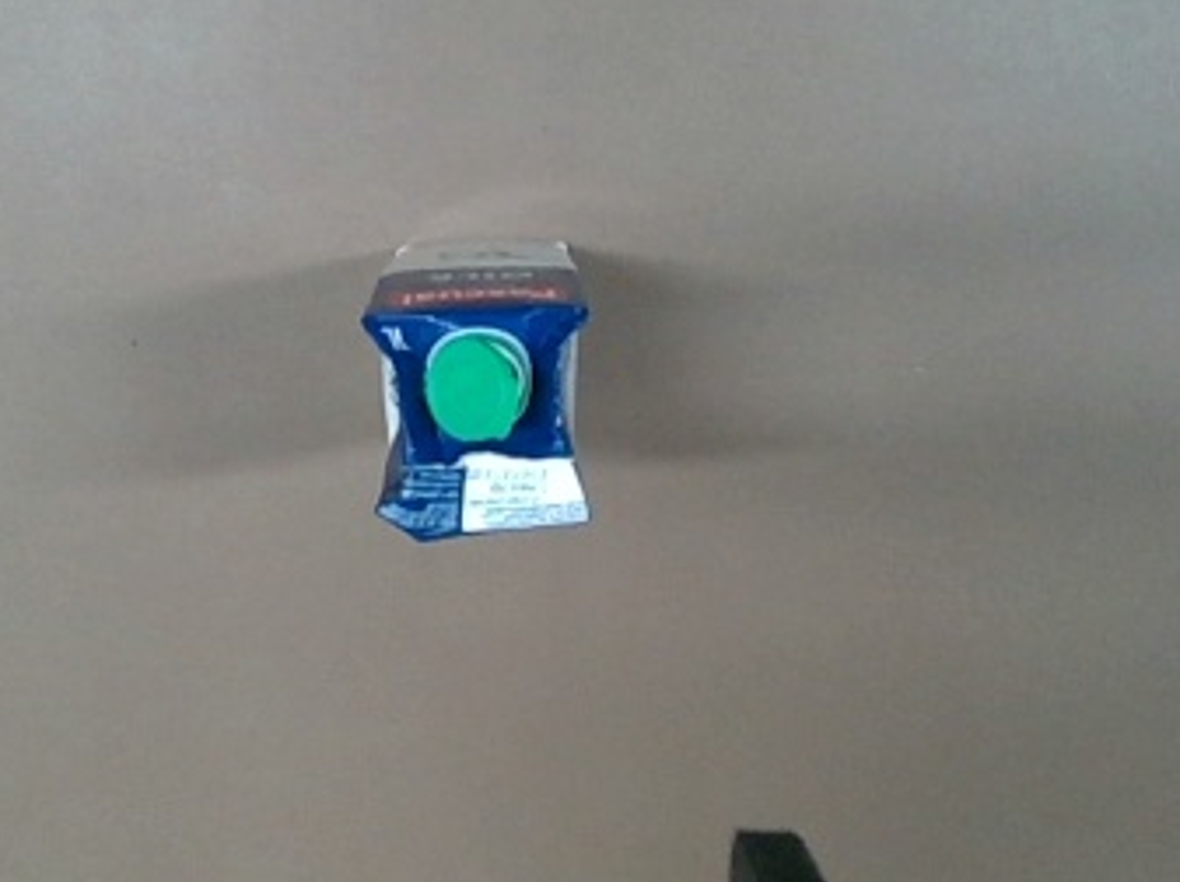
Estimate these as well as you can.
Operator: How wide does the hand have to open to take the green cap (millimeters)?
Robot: About 32 millimeters, judging by the image.
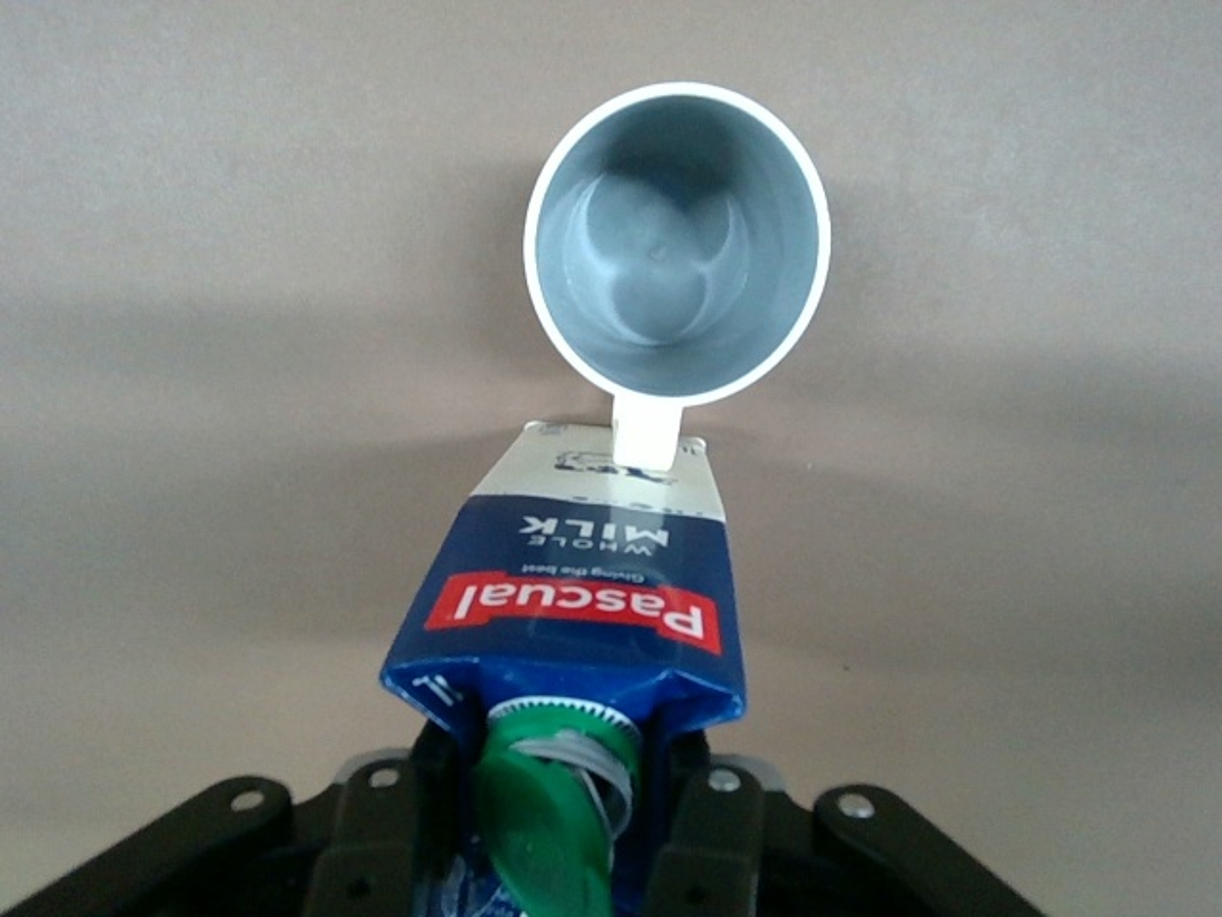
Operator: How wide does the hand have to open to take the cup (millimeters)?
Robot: About 82 millimeters, judging by the image.
